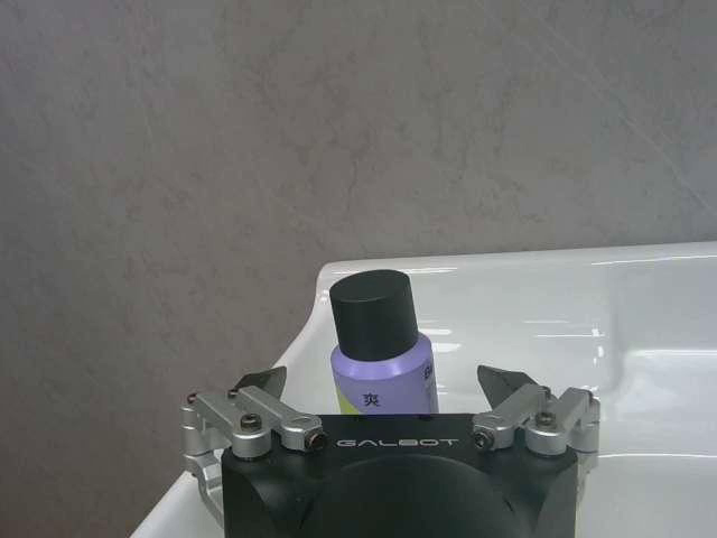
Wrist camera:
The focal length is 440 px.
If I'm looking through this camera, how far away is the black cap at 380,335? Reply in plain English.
17.0 cm.
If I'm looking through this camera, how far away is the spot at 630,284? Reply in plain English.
29.0 cm.
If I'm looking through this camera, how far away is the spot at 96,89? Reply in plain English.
38.3 cm.
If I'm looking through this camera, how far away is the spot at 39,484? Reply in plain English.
72.5 cm.
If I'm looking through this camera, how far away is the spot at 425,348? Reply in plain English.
18.1 cm.
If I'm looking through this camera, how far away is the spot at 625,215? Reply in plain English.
29.7 cm.
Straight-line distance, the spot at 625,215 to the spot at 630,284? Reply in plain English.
About 4.7 cm.
